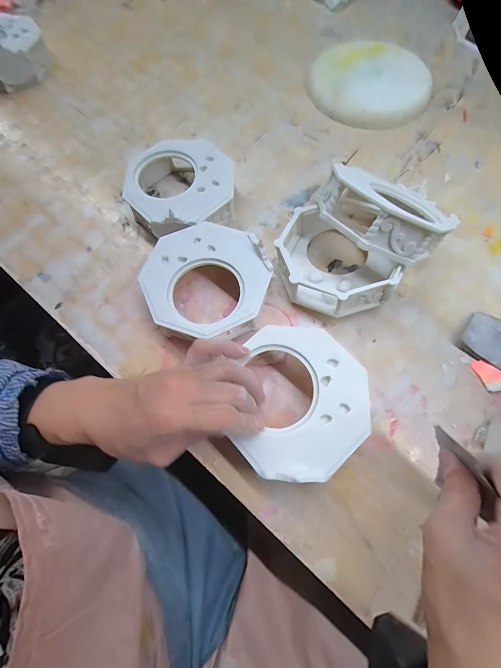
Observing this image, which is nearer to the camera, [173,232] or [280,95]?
[173,232]

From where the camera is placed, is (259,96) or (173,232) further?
(259,96)

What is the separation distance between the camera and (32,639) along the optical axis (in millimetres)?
115

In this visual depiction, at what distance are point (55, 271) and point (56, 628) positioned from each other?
0.960 feet

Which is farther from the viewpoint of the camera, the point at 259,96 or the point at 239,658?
the point at 259,96

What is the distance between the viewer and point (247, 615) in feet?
0.903

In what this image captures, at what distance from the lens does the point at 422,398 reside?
0.864 feet

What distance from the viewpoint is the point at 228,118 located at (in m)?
0.393

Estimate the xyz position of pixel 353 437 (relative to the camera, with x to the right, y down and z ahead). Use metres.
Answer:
(0.078, 0.079, 0.218)

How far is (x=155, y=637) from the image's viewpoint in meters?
0.231

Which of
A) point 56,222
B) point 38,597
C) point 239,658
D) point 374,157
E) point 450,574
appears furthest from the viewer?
point 374,157

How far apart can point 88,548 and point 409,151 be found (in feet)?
1.645

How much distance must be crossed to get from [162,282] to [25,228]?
0.666 feet

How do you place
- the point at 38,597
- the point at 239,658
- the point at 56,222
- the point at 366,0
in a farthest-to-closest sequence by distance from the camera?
the point at 366,0 → the point at 56,222 → the point at 239,658 → the point at 38,597

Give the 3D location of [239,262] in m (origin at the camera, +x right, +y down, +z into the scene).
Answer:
(-0.011, -0.068, 0.273)

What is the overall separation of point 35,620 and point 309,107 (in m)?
0.525

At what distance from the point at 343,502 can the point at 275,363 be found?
0.422ft

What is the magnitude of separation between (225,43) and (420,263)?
472 millimetres

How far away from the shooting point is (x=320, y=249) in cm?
31.7

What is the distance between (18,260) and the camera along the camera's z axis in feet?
1.021

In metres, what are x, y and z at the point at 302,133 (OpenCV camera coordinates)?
(0.069, -0.263, 0.378)

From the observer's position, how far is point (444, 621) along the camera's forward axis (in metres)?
0.142

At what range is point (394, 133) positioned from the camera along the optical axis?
0.380 meters
